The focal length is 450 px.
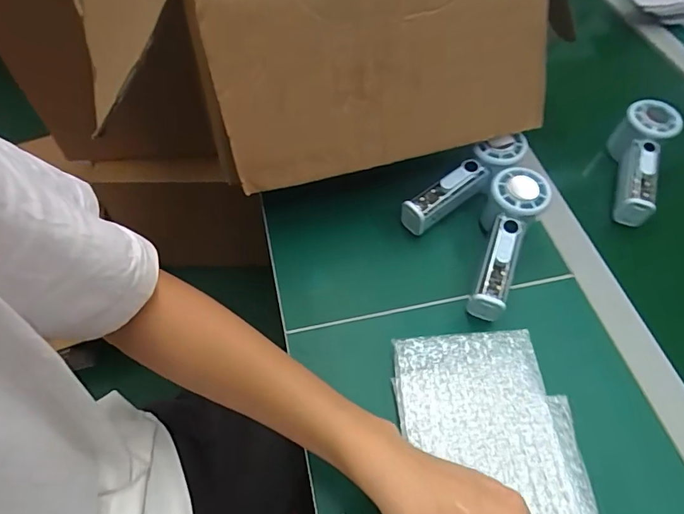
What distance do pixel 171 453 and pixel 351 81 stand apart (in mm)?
369

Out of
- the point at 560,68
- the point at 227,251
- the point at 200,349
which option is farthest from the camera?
the point at 560,68

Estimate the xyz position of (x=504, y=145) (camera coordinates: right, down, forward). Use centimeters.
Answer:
(17.1, -11.6, 46.7)

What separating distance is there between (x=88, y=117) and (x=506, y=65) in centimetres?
89.6

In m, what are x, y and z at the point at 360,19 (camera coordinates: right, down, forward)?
(0.015, -0.195, 0.366)

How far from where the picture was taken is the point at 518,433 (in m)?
0.35

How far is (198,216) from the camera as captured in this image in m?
0.62

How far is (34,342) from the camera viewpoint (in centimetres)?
25.3

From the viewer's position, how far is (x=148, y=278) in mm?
309

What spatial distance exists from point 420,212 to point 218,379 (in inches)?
9.80

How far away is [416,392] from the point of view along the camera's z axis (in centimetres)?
37.1

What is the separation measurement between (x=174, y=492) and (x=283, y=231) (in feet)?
0.87

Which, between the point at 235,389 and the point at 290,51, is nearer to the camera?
the point at 235,389

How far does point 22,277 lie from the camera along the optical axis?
0.780 feet

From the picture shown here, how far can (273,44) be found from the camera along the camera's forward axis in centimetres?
35.3

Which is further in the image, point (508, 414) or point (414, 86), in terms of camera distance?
point (414, 86)

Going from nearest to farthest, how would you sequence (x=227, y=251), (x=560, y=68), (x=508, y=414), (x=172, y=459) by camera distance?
1. (x=508, y=414)
2. (x=172, y=459)
3. (x=227, y=251)
4. (x=560, y=68)

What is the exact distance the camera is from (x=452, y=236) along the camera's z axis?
486 millimetres

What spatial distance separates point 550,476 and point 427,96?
1.101 ft

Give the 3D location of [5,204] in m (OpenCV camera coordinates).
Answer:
(-0.165, -0.026, 0.219)

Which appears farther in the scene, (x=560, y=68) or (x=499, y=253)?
(x=560, y=68)

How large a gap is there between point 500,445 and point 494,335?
9.0 centimetres

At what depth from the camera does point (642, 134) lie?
506 millimetres
